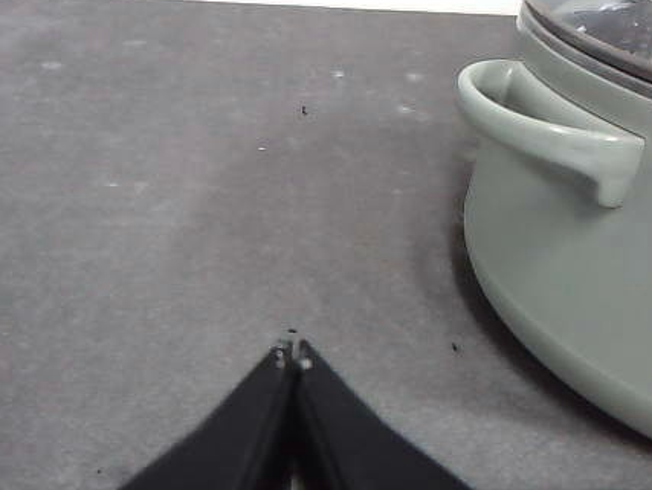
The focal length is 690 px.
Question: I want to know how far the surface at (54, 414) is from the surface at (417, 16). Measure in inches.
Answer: 23.4 in

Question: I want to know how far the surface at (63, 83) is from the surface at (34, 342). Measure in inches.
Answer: 11.9 in

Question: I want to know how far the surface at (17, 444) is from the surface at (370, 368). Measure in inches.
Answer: 5.5 in

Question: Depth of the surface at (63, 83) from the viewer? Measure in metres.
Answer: 0.531 m

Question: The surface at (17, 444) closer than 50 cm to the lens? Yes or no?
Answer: yes

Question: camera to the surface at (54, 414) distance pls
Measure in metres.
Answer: 0.262 m

